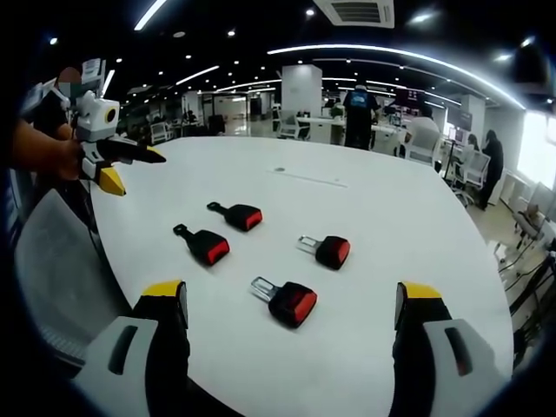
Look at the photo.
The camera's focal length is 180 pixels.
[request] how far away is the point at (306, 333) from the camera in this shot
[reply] Its depth is about 18.7 centimeters.
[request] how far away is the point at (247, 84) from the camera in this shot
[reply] Its depth is about 542.2 centimeters.
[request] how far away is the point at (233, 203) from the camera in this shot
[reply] Its depth is about 47.6 centimeters.
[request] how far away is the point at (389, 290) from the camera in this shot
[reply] Its depth is about 23.3 centimeters.
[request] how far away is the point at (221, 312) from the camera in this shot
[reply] Its depth is about 21.0 centimeters.
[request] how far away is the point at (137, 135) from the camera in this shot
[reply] Its depth is about 347.2 centimeters.
